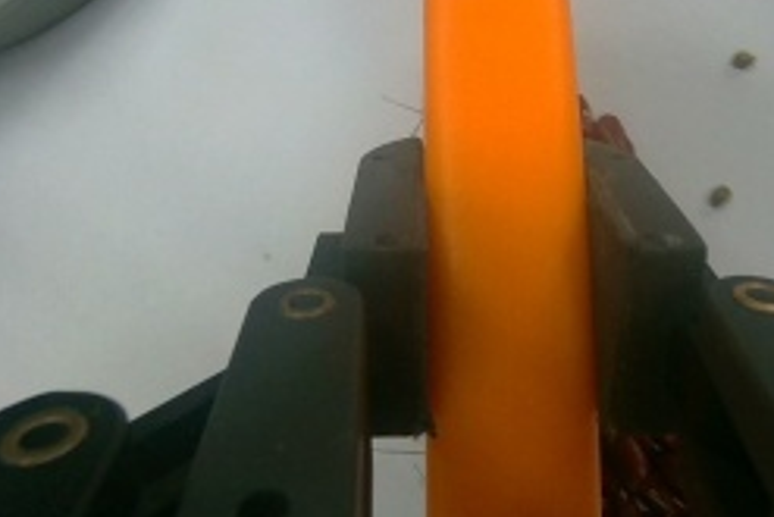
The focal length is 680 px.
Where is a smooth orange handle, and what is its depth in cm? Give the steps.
Pixel: (512, 449)
Endpoints: (430, 203), (584, 203)
Size in the image = 584 - 430 = 154 px
True size: about 2.0 cm
Distance from the camera = focal length * true size / size in the image = 680 * 2.0 / 154 = 8.8 cm
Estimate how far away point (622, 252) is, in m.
0.077
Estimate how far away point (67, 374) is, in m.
0.198
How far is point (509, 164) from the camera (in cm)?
8.3
